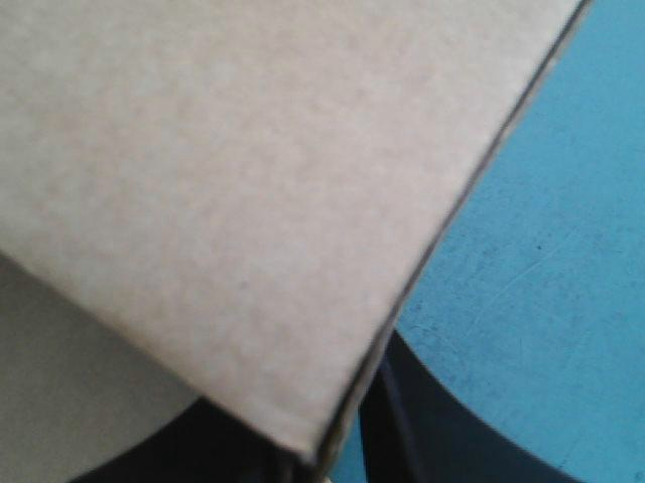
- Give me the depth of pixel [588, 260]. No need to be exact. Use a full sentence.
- Relative to the camera, pixel [588, 260] sits at a depth of 27 cm.
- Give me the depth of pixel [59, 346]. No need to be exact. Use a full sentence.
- Relative to the camera, pixel [59, 346] sits at a depth of 23 cm.
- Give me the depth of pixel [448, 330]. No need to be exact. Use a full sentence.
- Relative to the camera, pixel [448, 330] sits at a depth of 25 cm.
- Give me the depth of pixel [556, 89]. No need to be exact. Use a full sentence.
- Relative to the camera, pixel [556, 89] sits at a depth of 30 cm.
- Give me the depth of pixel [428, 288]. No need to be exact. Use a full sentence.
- Relative to the camera, pixel [428, 288] sits at a depth of 26 cm.
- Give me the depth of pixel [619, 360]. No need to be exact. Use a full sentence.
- Relative to the camera, pixel [619, 360] sits at a depth of 25 cm.
